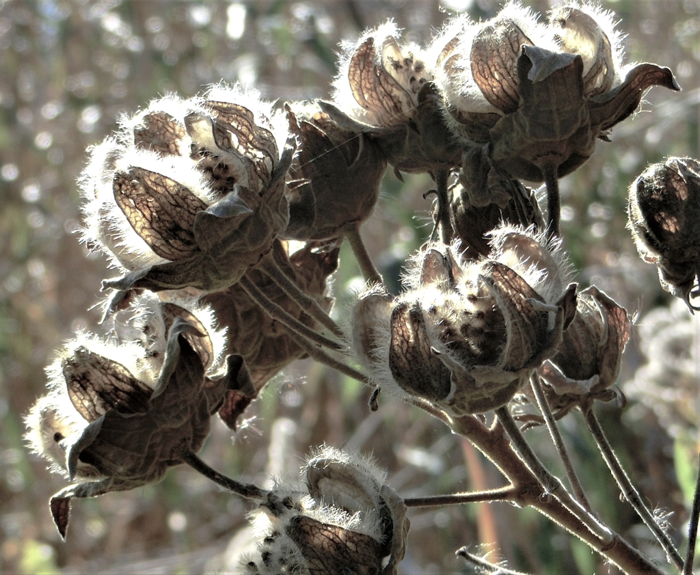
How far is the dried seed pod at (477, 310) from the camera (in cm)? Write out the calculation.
Edges: (351, 314), (575, 314)
True size ≈ 3.3 cm
Size in pixels = 575 − 351 = 224 px
Focal length ≈ 2600 px
Depth = focal length × true size / size in pixels = 2600 × 3.3 / 224 = 38.3 cm
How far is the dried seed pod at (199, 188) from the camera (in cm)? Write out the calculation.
Edges: (80, 188), (285, 188)
True size ≈ 3.1 cm
Size in pixels = 285 − 80 = 205 px
Depth = focal length × true size / size in pixels = 2600 × 3.1 / 205 = 39.3 cm
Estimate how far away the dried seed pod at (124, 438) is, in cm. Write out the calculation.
Edges: (49, 507), (250, 381)
True size ≈ 3.7 cm
Size in pixels = √((250 − 49)² + (507 − 381)²) = 237 px
Depth = focal length × true size / size in pixels = 2600 × 3.7 / 237 = 40.6 cm
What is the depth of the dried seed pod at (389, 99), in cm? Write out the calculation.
Edges: (380, 26), (434, 175)
True size ≈ 2.6 cm
Size in pixels = √((434 − 380)² + (175 − 26)²) = 158 px
Depth = focal length × true size / size in pixels = 2600 × 2.6 / 158 = 42.8 cm
